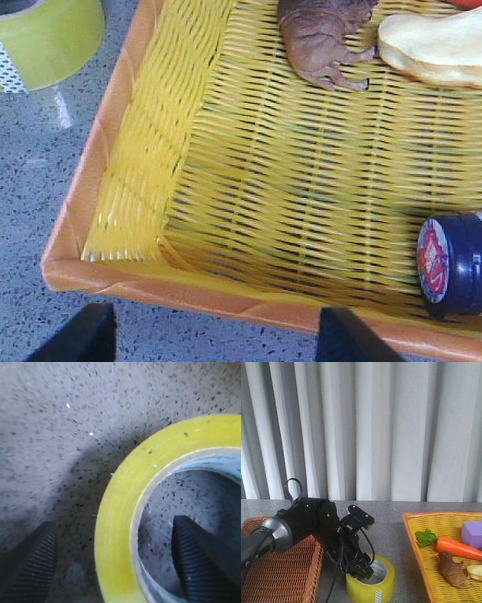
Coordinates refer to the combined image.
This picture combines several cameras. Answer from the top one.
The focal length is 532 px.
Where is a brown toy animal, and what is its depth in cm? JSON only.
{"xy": [324, 24], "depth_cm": 28.8}
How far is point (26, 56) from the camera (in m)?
0.292
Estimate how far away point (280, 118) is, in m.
0.288
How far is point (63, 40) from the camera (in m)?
0.294
